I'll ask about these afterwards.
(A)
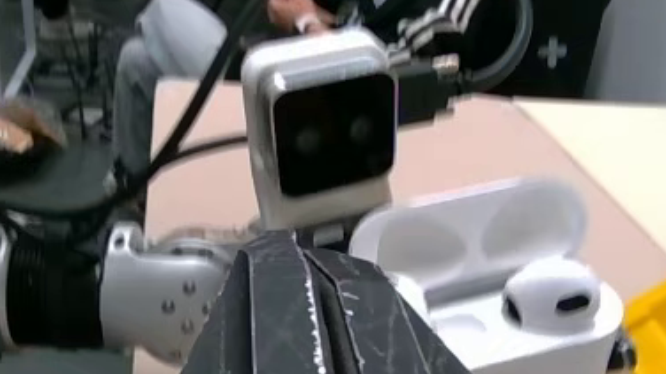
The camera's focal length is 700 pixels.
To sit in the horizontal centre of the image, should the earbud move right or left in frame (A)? Left
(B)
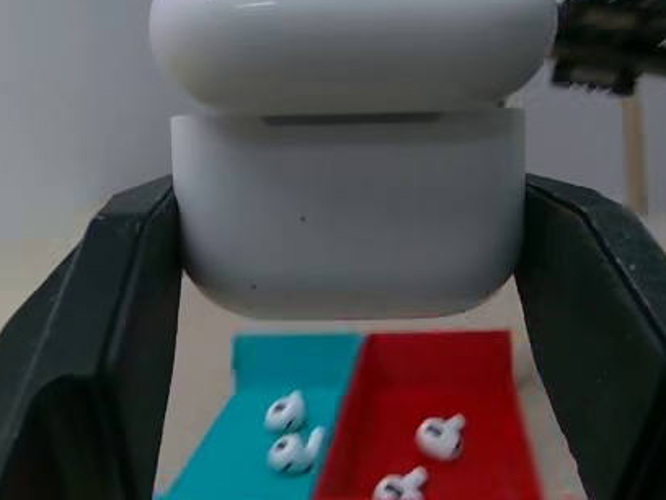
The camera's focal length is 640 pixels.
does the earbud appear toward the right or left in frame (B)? Right
